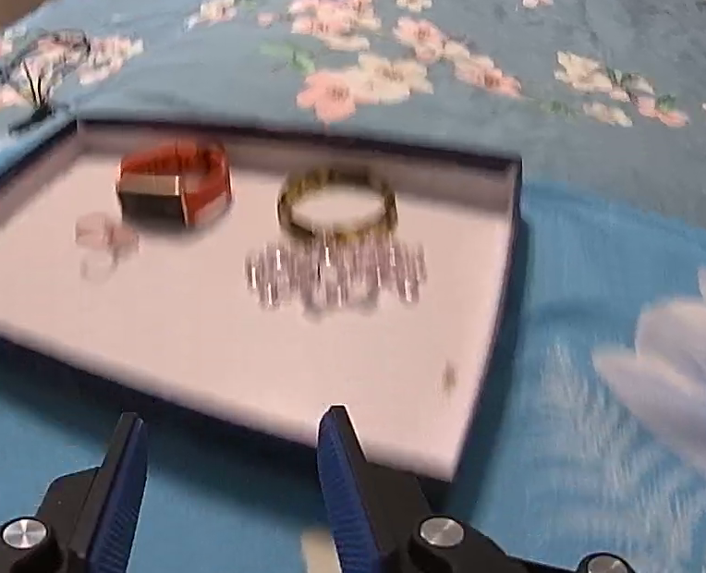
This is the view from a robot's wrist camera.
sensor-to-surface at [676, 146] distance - 0.532 m
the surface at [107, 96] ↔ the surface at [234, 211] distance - 0.396 m
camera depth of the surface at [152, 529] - 0.171 m
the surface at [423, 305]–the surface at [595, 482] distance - 0.107 m
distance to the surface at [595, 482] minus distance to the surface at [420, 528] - 0.102 m
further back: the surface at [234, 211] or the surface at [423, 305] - The surface at [234, 211]
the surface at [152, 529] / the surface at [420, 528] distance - 0.128 m
